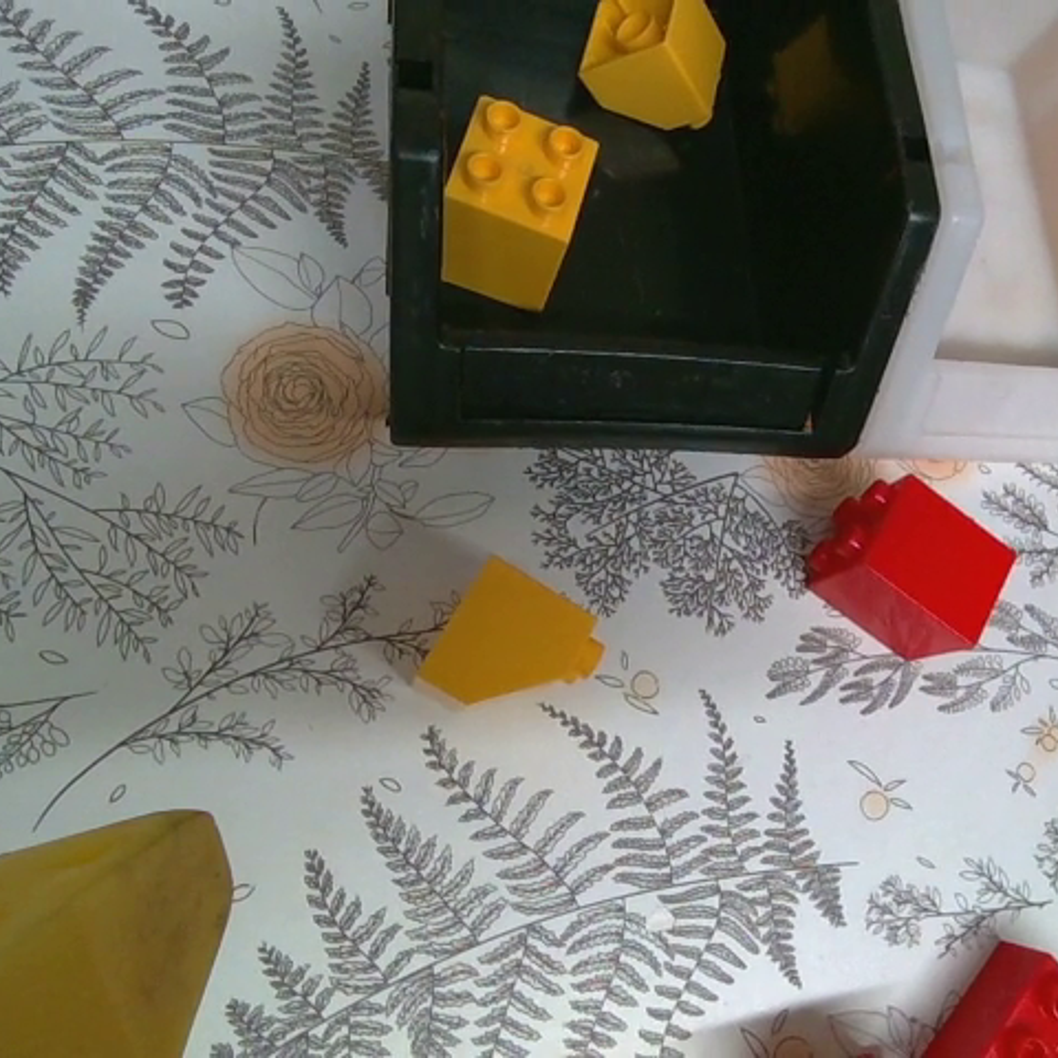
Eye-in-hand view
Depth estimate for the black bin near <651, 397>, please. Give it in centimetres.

About 20.8 cm from the camera.

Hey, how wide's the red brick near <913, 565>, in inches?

2.0 in wide.

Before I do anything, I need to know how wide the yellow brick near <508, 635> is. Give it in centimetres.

Around 2.9 cm, I'd say.

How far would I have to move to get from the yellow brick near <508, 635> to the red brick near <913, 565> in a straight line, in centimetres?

About 10.7 cm.

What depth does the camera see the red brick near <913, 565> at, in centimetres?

Looks like 22.4 cm.

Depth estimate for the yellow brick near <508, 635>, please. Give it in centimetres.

Close to 19.0 cm.

